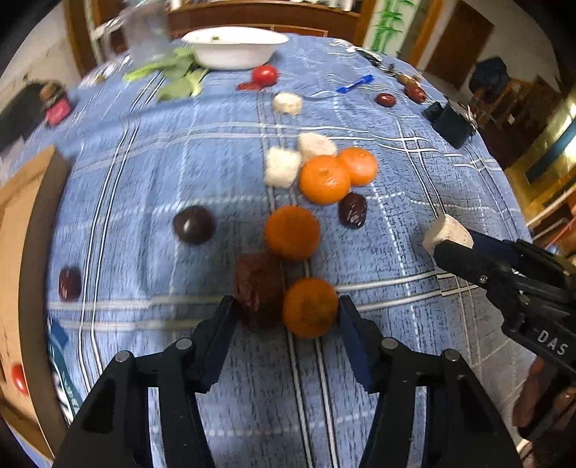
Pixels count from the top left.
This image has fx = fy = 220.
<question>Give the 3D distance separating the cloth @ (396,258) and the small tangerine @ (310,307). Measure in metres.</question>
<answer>Estimated: 0.084 m.</answer>
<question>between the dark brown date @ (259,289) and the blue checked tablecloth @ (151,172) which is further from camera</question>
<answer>The blue checked tablecloth is further.</answer>
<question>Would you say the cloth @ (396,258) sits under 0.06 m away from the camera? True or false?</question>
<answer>false</answer>
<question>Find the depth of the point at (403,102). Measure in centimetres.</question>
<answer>It's 25.7 cm away.</answer>
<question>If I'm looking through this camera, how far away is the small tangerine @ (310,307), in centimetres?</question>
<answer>It's about 10.7 cm away.</answer>
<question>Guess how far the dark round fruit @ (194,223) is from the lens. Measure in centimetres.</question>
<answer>It's roughly 12.6 cm from the lens.</answer>
